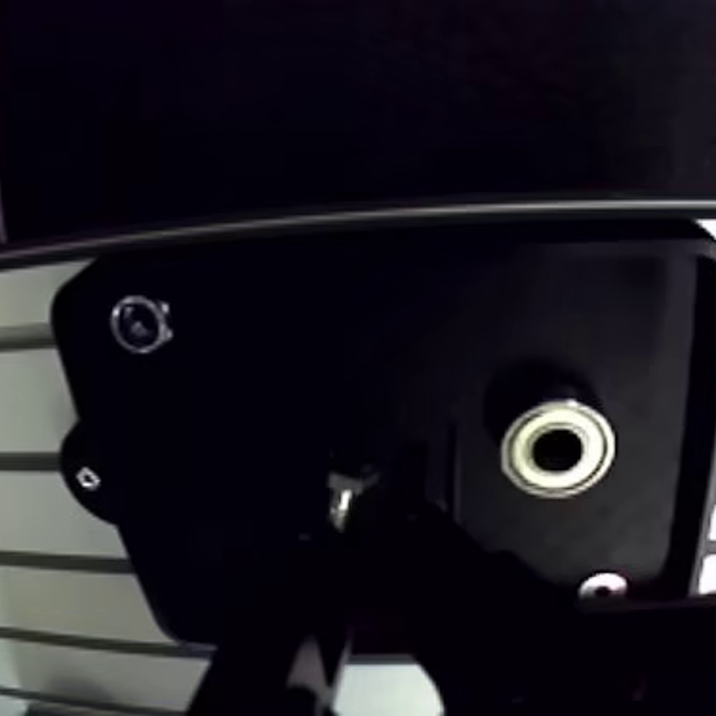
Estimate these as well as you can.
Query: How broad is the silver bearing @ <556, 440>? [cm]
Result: 3.4 centimeters
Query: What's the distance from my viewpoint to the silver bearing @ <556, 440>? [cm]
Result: 22.4 centimeters
